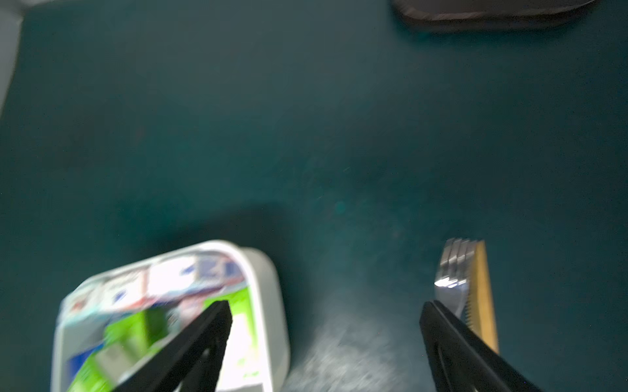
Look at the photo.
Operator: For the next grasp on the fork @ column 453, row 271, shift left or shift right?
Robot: right
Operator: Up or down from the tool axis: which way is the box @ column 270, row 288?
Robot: down
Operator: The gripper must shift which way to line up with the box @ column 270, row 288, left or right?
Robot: left
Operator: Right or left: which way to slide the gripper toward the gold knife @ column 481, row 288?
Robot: right
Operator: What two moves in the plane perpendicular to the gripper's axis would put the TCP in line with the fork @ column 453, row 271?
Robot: 12.9 cm to the right / 7.3 cm down
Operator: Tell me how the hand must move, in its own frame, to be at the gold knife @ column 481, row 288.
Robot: 15.1 cm to the right / 8.1 cm down / 8.9 cm forward
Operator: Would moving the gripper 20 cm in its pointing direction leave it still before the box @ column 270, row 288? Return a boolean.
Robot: false
